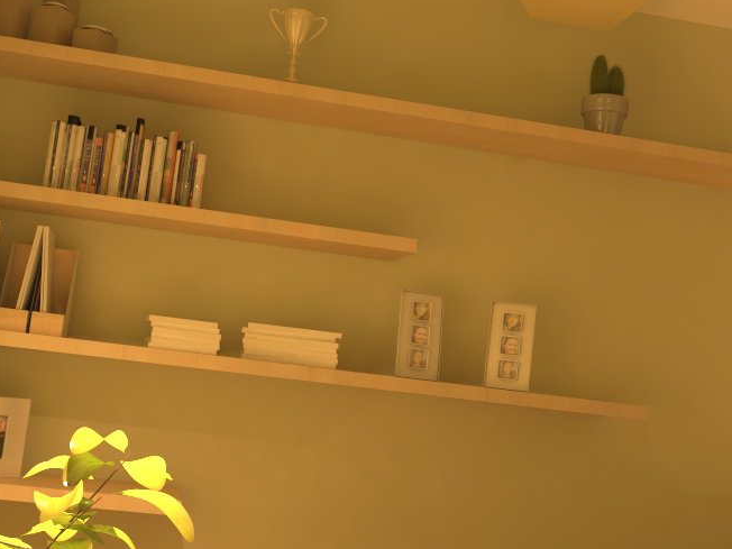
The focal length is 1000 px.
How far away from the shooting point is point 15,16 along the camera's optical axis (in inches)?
107

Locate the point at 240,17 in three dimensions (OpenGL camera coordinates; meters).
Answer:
(-0.40, 0.82, -3.13)

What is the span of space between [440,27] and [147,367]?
4.76 feet

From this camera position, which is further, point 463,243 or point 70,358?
point 463,243

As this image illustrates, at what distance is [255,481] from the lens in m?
3.04

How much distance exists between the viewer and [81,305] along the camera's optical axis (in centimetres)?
295

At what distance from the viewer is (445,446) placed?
3181mm

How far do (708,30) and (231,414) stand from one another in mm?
2088

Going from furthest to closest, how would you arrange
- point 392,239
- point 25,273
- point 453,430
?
point 453,430 > point 392,239 > point 25,273

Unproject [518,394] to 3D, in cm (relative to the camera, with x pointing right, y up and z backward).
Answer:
(44, -35, -293)

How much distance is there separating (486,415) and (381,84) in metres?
1.12

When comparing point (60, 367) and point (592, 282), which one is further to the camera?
point (592, 282)

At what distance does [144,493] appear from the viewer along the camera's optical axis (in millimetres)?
886

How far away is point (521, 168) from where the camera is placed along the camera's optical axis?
3.30 metres

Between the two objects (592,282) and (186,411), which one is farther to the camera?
(592,282)

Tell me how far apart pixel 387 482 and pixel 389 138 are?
1.09 m

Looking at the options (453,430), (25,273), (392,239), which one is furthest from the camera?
(453,430)

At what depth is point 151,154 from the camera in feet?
9.19

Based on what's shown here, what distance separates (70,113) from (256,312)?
0.84m

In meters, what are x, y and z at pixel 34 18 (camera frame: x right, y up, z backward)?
(-0.94, 0.73, -2.75)

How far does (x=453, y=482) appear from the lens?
10.4ft

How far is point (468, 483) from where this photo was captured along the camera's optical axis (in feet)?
10.5

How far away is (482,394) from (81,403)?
1.18m
